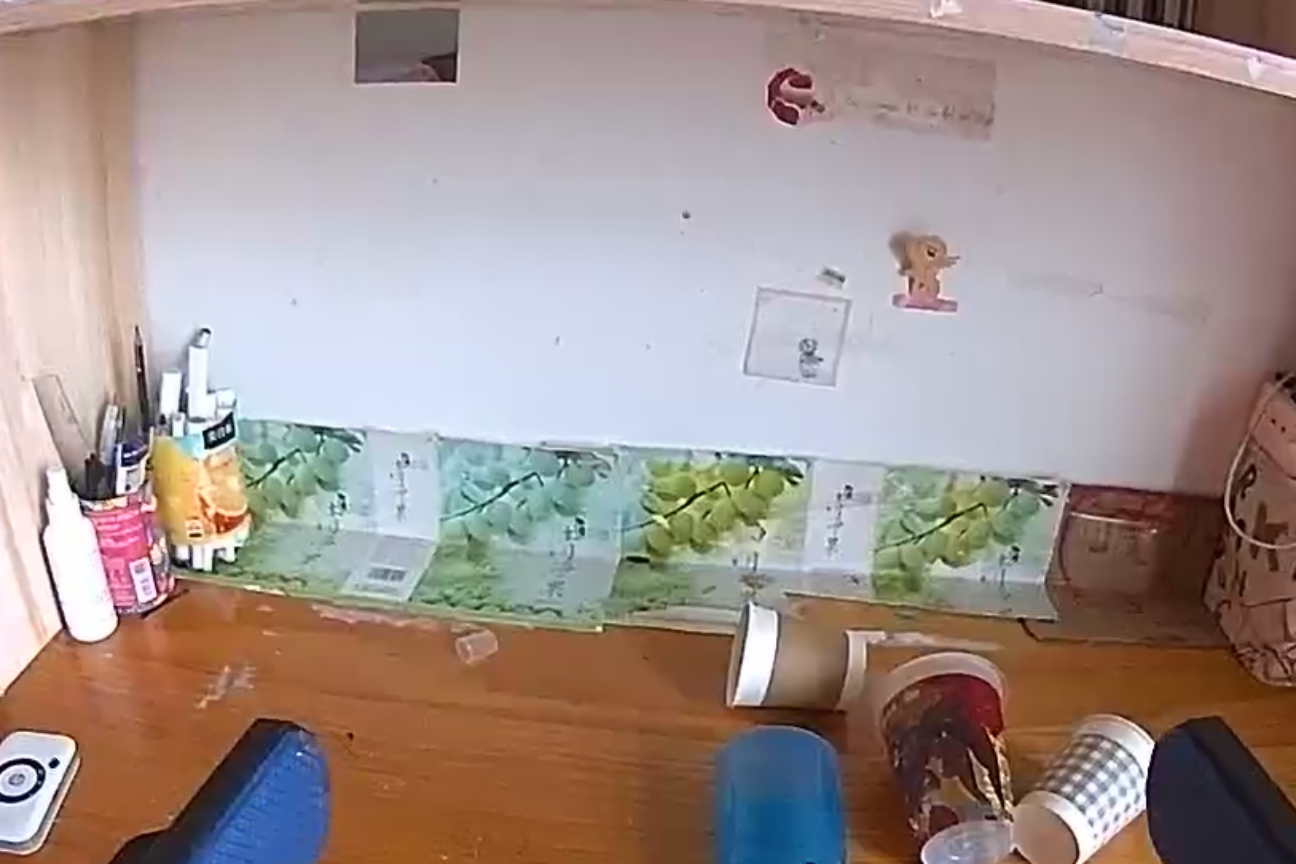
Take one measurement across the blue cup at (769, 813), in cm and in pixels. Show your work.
Actual span ≈ 7.0 cm
Edges: (714, 813), (844, 813)
Span in the image = 844 - 714 = 130 px
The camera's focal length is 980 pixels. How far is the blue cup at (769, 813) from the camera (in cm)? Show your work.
Depth = focal length × actual span / span in the image = 980 × 7.0 / 130 = 52.8 cm
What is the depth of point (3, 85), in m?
0.49
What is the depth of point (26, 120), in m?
0.53
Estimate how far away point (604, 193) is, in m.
0.71
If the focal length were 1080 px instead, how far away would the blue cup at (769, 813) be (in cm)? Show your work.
Depth = focal length × actual span / span in the image = 1080 × 7.0 / 130 = 58.2 cm
